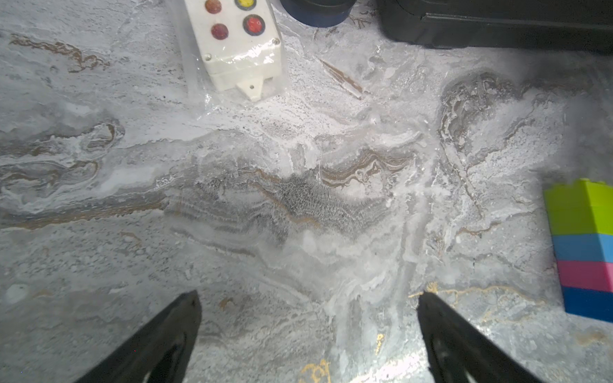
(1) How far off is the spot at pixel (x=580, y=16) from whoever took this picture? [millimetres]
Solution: About 201 mm.
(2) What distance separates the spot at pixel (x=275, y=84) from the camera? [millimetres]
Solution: About 197 mm.
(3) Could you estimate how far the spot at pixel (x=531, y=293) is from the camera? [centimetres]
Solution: About 19.1 cm.
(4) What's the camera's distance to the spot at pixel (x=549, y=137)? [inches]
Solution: About 9.0 in.
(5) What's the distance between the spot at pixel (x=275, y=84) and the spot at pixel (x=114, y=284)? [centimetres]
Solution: About 17.6 cm.
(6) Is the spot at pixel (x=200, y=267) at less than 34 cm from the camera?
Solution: Yes.
